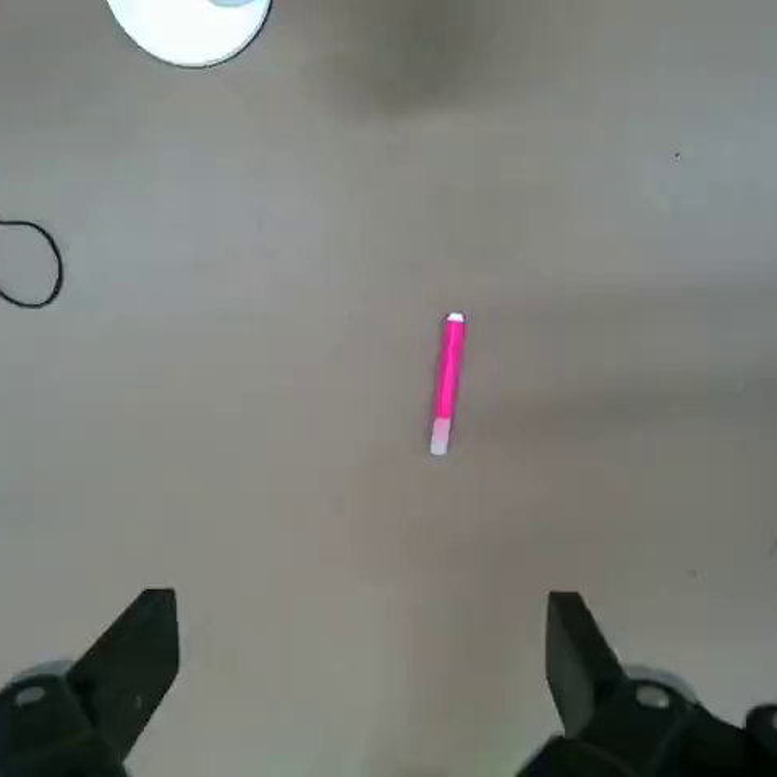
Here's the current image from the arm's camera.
(1) how far away is the pink marker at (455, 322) from the camera in this shot
(Unit: cm) No need to be exact.
Solution: Approximately 57 cm.
(2) The pink marker is the target. How far do I shift sideways and vertically to align (cm)? No need to be exact.
Solution: 5 cm to the right and 7 cm up to line up with the pink marker.
